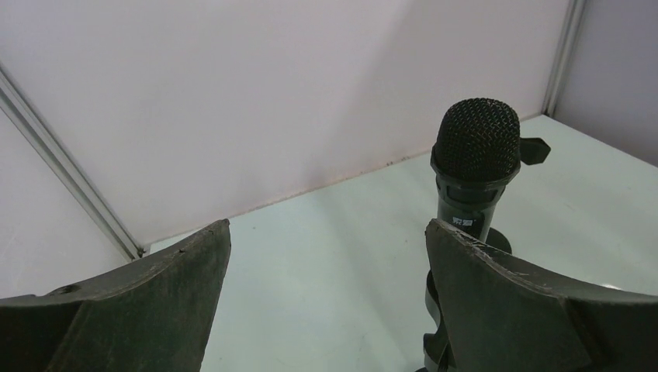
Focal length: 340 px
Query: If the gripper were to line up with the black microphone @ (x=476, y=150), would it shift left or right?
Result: right
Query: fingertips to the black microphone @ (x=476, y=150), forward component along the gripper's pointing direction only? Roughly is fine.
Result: 5 cm
